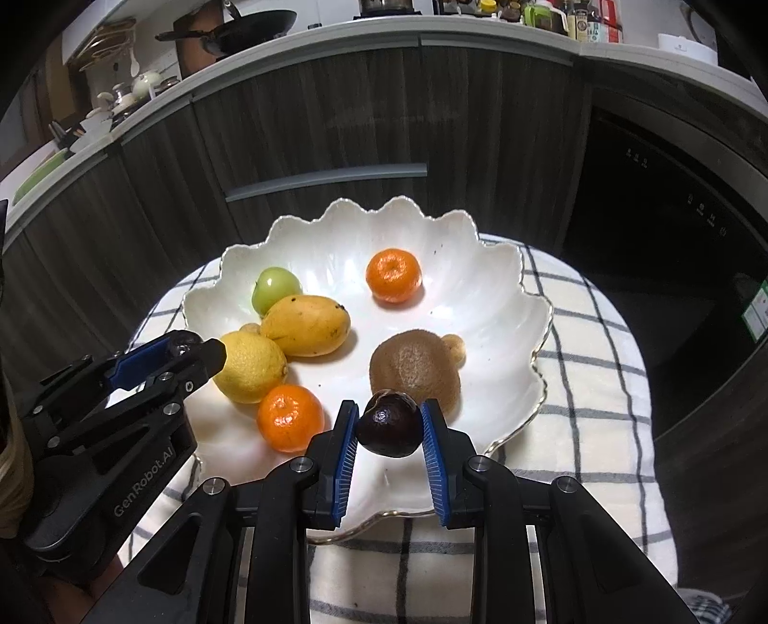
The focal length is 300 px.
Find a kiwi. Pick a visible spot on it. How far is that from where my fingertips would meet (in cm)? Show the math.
Where the fingertips would meet: at (391, 412), depth ≈ 12.9 cm
Kiwi: at (412, 363), depth ≈ 17.2 cm
Forward = object depth − fingertip depth = 17.2 − 12.9 = 4.3 cm
Right of the fingertips ≈ 1.2 cm
Down from the fingertips ≈ -1.8 cm
Distance = √(forward² + right² + down²) = √(4.3² + 1.2² + (-1.8)²) = 4.8 cm
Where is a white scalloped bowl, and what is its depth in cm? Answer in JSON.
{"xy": [473, 295], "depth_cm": 23.9}
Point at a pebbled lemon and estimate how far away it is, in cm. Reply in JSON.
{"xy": [254, 367], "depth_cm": 18.7}
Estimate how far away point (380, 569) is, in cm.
14.2
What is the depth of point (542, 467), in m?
0.171
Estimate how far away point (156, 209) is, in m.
0.729
